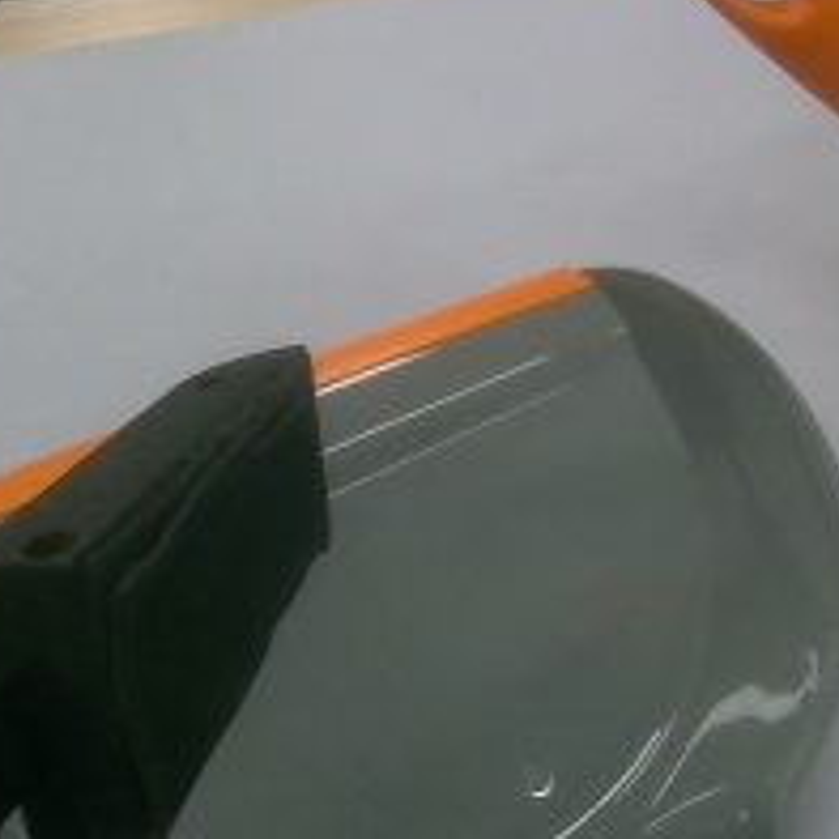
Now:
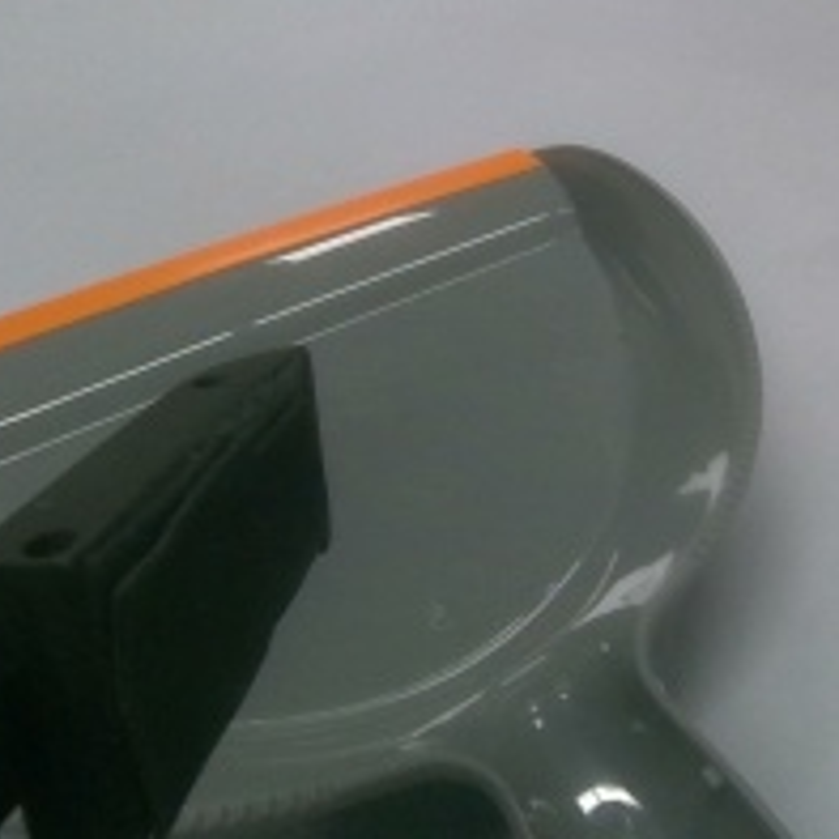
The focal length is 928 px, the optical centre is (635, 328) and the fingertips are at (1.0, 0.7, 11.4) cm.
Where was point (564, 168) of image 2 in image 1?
[615, 288]
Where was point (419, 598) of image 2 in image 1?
[513, 758]
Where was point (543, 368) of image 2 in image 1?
[614, 501]
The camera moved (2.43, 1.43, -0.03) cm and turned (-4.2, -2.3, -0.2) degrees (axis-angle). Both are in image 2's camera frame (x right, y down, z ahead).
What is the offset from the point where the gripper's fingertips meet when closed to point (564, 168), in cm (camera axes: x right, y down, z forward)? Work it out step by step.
Match in image 1: (615, 288)
Lens distortion: small
With the camera's turn undone = (615, 288) rotated by (4.2, 2.3, 0.2) degrees = (653, 219)
Disparity in x = 653 - 564 = 89 px
Pixels from centre = 653 - 635 = 18 px
Depth = (focal length · move right - pixels from centre · move ahead) / disparity = (928 · 2.43 - 18 · (-0.03)) / 89 = (2255.04 - (-0.54)) / 89 = 2255.58 / 89 = 25.3 cm
Right of the camera = (x - centre x) · depth / focal length = (564 - 635) · 25.3 / 928 = -1.9 cm
Down from the camera = (y - centre y) · depth / focal length = (168 - 328) · 25.3 / 928 = -4.4 cm
From the fingertips = (right, down, depth) - fingertips = (-1.9, -4.4, 25.3) - (1.0, 0.7, 11.4) = (-2.9, -5.1, 13.9) cm
Is that point where the fingertips would close? no
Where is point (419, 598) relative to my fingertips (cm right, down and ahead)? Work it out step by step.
Match in image 1: (513, 758)
Lens distortion: small
With the camera's turn undone = (513, 758) rotated by (4.2, 2.3, 0.2) degrees = (553, 676)
Disparity in x = 553 - 419 = 134 px
Pixels from centre = 553 - 635 = -82 px
Depth = (focal length · move right - pixels from centre · move ahead) / disparity = (928 · 2.43 - (-82) · (-0.03)) / 134 = (2255.04 - 2.46) / 134 = 2252.58 / 134 = 16.8 cm
Right of the camera = (x - centre x) · depth / focal length = (419 - 635) · 16.8 / 928 = -3.9 cm
Down from the camera = (y - centre y) · depth / focal length = (598 - 328) · 16.8 / 928 = 4.9 cm
From the fingertips = (right, down, depth) - fingertips = (-3.9, 4.9, 16.8) - (1.0, 0.7, 11.4) = (-4.9, 4.2, 5.4) cm
Is that point where the fingertips would close? no
